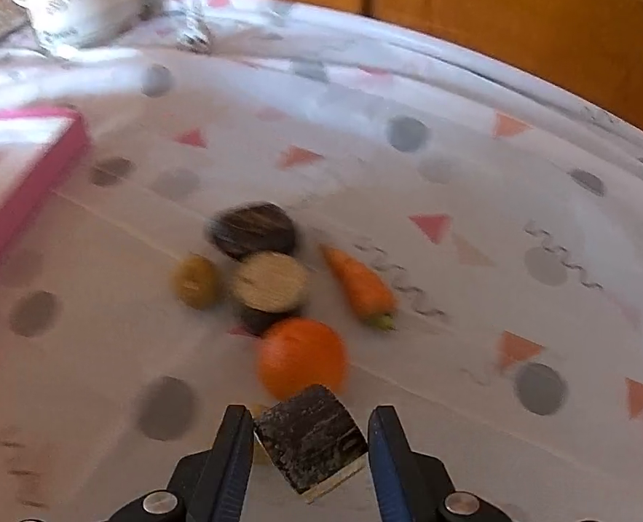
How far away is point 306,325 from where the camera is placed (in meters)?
0.188

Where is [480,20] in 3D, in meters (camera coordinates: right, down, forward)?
(0.148, -0.225, 0.355)

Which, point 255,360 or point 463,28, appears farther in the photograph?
point 463,28

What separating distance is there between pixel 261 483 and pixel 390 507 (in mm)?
103

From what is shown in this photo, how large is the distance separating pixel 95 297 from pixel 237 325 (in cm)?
8.2

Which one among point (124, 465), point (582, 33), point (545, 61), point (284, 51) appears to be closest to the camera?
point (124, 465)

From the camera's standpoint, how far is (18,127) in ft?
1.001

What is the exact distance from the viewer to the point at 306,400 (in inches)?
4.88

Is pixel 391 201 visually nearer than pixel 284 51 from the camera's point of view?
Yes

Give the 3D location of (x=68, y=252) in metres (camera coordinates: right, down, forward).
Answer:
(-0.152, -0.007, 0.240)

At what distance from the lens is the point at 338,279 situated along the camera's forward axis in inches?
9.38

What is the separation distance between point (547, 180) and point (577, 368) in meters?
0.136

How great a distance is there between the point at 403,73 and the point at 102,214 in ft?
0.877

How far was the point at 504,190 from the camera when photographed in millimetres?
287

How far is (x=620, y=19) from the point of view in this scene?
276 mm

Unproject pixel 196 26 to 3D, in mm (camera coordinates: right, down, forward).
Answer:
(-120, -233, 386)

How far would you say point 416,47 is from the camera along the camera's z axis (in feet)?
1.257

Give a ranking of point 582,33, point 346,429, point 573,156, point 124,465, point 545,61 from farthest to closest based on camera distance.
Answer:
point 545,61
point 582,33
point 573,156
point 124,465
point 346,429

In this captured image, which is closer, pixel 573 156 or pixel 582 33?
pixel 573 156

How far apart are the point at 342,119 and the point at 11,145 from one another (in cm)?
28.3

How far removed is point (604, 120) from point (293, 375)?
35.4 cm

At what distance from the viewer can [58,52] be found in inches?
17.30

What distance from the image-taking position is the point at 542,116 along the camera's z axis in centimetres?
33.0
